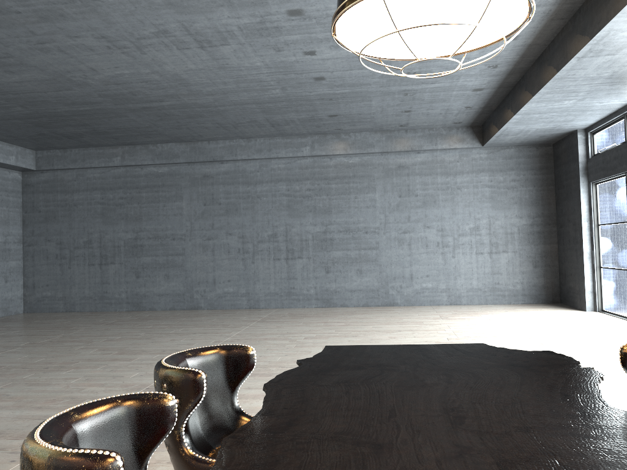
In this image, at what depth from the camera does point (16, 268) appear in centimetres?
1440

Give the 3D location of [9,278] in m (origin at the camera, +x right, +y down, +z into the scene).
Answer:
(-7.89, 1.28, 14.09)

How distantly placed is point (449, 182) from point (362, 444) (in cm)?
1233

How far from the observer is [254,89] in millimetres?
9623

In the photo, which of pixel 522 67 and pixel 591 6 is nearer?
pixel 591 6

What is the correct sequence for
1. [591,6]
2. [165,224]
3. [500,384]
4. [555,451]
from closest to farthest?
[555,451] → [500,384] → [591,6] → [165,224]

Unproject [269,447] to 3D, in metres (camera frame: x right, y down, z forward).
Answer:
(-0.12, 0.62, 1.54)

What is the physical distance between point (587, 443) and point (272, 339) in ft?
25.5

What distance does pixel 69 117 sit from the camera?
11.2 metres

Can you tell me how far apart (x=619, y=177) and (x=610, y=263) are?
5.73 feet

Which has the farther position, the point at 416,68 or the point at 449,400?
the point at 416,68

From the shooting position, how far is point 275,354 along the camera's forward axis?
7.69 m

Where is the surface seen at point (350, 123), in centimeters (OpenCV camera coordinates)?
(85, -244, 1245)

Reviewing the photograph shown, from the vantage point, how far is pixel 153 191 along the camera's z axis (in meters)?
14.2

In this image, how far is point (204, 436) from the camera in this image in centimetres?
204

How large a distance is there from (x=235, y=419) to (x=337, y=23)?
60.4 inches

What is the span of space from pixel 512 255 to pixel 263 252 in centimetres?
610

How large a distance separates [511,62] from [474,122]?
423 centimetres

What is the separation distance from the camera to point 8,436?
453cm

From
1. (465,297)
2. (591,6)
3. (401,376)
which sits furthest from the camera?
(465,297)

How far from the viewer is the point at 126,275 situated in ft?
46.8

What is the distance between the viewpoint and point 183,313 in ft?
44.0

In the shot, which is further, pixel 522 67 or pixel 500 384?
pixel 522 67
